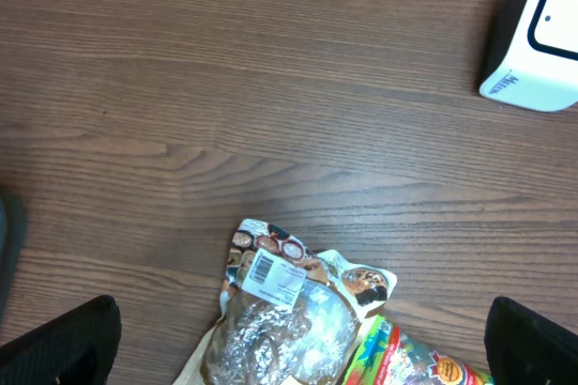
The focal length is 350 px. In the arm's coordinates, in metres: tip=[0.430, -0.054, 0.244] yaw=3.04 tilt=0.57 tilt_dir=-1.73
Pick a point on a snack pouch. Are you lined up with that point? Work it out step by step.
Snack pouch: at (304, 298)
Spot straight below the gripper: (289, 257)
Error right in the picture ≈ 0.014 m
Error up in the picture ≈ -0.036 m
Picture right, in the arm's axes = (cos(yaw), sin(yaw)) = (cos(3.04), sin(3.04)) = (-0.995, 0.101)
Picture up, in the arm's axes = (-sin(yaw), cos(yaw)) = (-0.101, -0.995)
Move = error right * picture right + error up * picture up = 0.014 * (-0.995, 0.101) + (-0.036) * (-0.101, -0.995) = (-0.010, 0.037) m
Goal = tip + move = (0.430, -0.054) + (-0.010, 0.037) = (0.420, -0.017) m
Distance to move = sqrt((-0.010)^2 + 0.037^2) = 0.038 m
Lined up (within 0.02 m)? 0.038 >= 0.02, so no
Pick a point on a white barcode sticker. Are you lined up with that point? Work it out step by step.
White barcode sticker: at (273, 281)
Spot straight below the gripper: (289, 257)
Error right in the picture ≈ -0.014 m
Error up in the picture ≈ -0.022 m
Picture right, in the arm's axes = (cos(yaw), sin(yaw)) = (cos(3.04), sin(3.04)) = (-0.995, 0.101)
Picture up, in the arm's axes = (-sin(yaw), cos(yaw)) = (-0.101, -0.995)
Move = error right * picture right + error up * picture up = -0.014 * (-0.995, 0.101) + (-0.022) * (-0.101, -0.995) = (0.016, 0.020) m
Goal = tip + move = (0.430, -0.054) + (0.016, 0.020) = (0.446, -0.034) m
Distance to move = sqrt(0.016^2 + 0.020^2) = 0.026 m
Lined up (within 0.02 m)? 0.026 >= 0.02, so no
